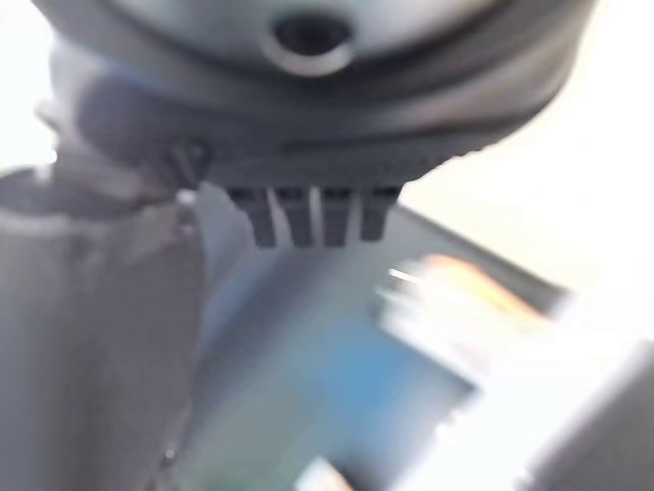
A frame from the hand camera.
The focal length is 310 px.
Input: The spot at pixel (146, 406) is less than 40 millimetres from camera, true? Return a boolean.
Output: false
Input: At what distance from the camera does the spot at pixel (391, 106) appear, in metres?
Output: 0.051 metres
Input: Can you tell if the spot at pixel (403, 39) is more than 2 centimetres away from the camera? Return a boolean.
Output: true
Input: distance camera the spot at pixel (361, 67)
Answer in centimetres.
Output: 4.9 centimetres
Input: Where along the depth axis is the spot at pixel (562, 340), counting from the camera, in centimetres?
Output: 19.8 centimetres
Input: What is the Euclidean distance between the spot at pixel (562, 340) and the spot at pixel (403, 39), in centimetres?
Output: 22.5 centimetres
